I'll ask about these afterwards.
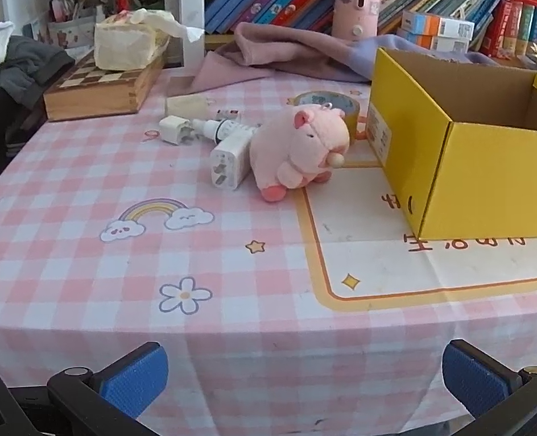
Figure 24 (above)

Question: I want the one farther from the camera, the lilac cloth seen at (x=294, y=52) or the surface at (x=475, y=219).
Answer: the lilac cloth seen at (x=294, y=52)

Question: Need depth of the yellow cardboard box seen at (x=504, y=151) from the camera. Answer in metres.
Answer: around 0.312m

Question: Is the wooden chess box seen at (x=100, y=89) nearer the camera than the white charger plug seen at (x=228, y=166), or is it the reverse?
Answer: the white charger plug

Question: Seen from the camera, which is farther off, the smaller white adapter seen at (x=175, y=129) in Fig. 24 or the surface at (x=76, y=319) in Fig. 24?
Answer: the smaller white adapter seen at (x=175, y=129) in Fig. 24

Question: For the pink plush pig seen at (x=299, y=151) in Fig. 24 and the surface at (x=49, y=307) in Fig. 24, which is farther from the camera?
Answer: the pink plush pig seen at (x=299, y=151) in Fig. 24

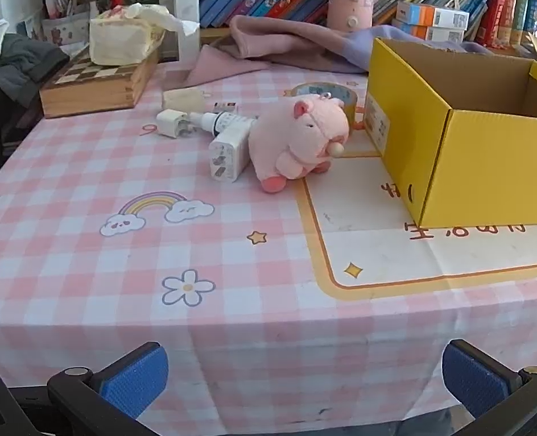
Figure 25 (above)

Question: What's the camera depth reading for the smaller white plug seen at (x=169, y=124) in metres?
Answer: around 0.495m

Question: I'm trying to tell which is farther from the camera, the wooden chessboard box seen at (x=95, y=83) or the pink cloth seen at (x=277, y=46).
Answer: the pink cloth

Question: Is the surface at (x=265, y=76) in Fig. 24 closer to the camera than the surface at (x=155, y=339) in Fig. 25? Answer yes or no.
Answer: no

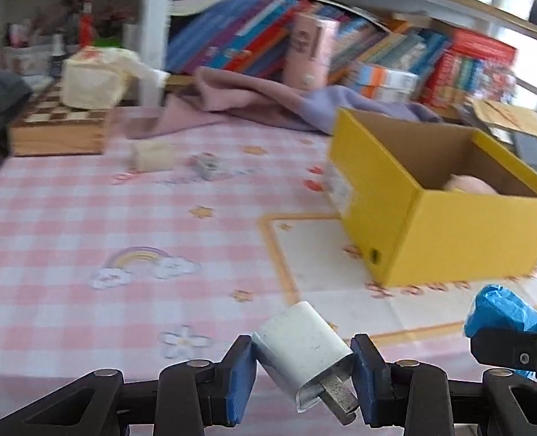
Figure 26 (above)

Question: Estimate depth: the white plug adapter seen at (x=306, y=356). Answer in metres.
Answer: around 0.130m

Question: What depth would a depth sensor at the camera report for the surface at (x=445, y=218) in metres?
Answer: around 0.390m

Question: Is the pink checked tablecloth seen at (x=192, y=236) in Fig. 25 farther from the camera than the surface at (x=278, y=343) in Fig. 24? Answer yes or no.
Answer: yes

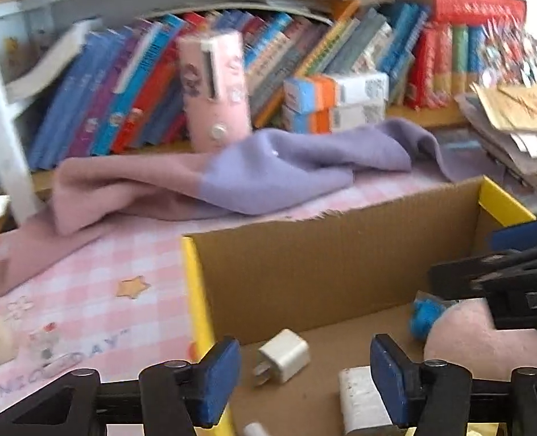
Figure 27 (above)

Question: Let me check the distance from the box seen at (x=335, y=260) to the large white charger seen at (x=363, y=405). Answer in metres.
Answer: around 0.111m

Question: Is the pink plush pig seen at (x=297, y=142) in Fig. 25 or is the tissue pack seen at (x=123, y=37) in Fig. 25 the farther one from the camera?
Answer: the tissue pack

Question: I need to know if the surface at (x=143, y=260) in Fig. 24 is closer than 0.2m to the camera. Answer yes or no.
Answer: no

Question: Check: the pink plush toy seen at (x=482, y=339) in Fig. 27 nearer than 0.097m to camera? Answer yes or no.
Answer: no

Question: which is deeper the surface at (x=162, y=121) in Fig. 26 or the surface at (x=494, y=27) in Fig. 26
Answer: the surface at (x=494, y=27) in Fig. 26

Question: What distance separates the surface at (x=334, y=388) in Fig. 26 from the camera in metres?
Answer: around 0.127m

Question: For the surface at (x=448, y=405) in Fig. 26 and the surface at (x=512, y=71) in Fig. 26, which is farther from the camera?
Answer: the surface at (x=512, y=71) in Fig. 26

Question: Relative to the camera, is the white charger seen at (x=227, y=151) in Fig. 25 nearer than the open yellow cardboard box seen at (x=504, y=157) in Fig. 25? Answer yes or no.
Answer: no

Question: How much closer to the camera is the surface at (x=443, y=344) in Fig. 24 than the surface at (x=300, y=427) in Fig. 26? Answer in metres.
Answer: 0.071m

